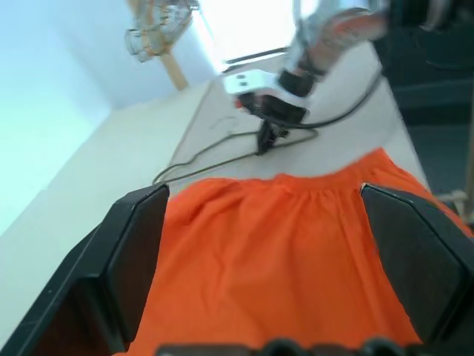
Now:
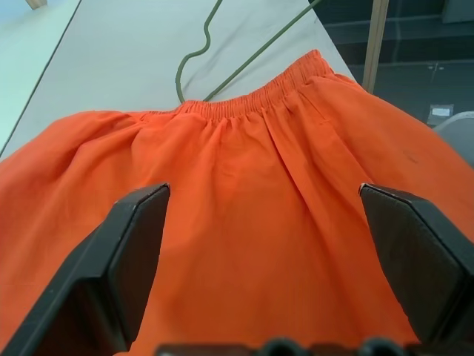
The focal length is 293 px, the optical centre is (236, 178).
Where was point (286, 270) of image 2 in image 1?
[339, 313]
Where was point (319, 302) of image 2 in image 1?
[359, 339]
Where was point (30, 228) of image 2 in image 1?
[177, 254]
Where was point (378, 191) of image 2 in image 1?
on the gripper
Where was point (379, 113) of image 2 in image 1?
hidden
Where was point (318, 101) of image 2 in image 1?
hidden
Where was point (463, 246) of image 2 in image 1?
on the gripper
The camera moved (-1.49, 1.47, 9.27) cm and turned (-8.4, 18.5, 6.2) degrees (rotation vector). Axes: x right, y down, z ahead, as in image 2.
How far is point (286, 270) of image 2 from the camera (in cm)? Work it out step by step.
In image 1: (339, 313)
Lens distortion: small
Without the rotation = (339, 313) rotated by (8.4, -18.5, -6.2) degrees = (248, 252)
Disparity in x = 248 - 286 = -38 px
Pixels from centre = 248 - 236 = 12 px
Depth = (focal length × move right - pixels from centre × move ahead) / disparity = (293 × (-1.49) - 12 × 9.27) / (-38) = (-436.57 - 111.24) / (-38) = -547.81 / (-38) = 14.4 cm
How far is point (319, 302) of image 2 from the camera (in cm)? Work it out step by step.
In image 1: (359, 339)
Lens distortion: small
Without the rotation = (359, 339) rotated by (8.4, -18.5, -6.2) degrees = (266, 269)
Disparity in x = 266 - 319 = -53 px
Pixels from centre = 266 - 236 = 30 px
Depth = (focal length × move right - pixels from centre × move ahead) / disparity = (293 × (-1.49) - 30 × 9.27) / (-53) = (-436.57 - 278.1) / (-53) = -714.67 / (-53) = 13.5 cm
